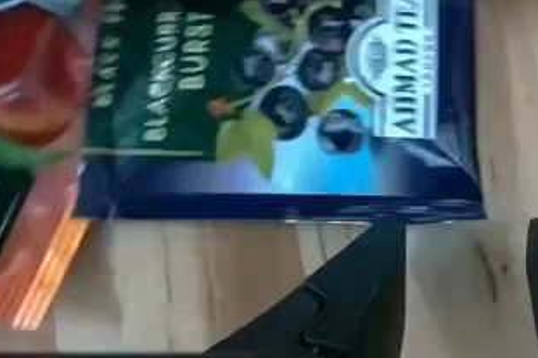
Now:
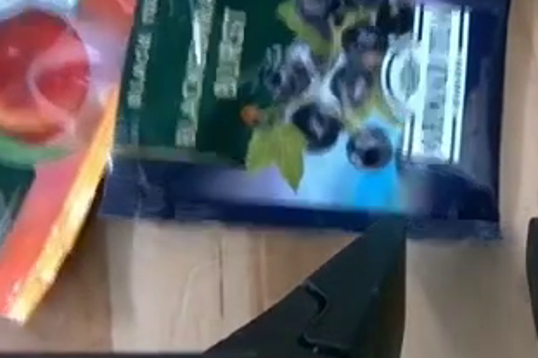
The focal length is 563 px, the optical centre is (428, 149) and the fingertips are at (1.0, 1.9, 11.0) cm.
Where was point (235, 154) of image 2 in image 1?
[204, 148]
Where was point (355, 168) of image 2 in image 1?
[326, 154]
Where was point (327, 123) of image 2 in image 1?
[295, 110]
